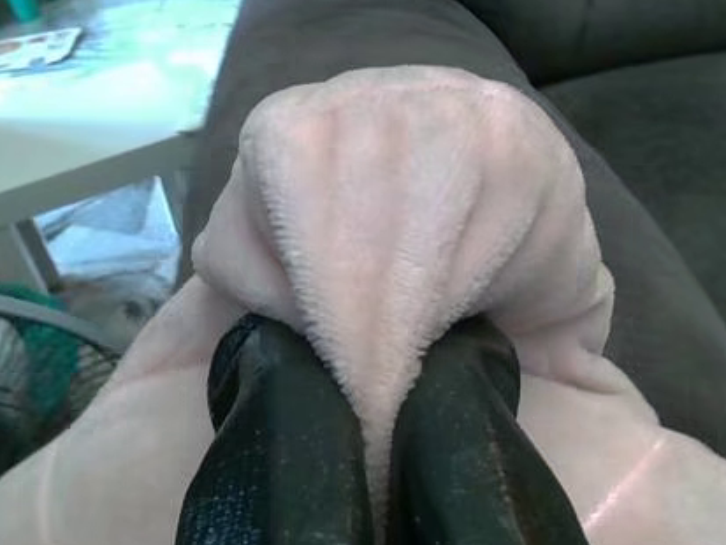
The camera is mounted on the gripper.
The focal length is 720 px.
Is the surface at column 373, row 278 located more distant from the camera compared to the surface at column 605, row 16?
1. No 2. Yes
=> 1
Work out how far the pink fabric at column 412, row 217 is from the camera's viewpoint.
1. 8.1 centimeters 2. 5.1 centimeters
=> 1
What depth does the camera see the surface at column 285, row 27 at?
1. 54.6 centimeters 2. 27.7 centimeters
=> 1
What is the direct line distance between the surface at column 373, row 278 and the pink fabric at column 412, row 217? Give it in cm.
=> 0.9 centimeters.
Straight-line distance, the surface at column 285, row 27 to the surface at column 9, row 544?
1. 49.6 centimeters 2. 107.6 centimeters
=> 1
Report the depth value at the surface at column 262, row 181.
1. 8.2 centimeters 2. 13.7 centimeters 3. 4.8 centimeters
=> 1
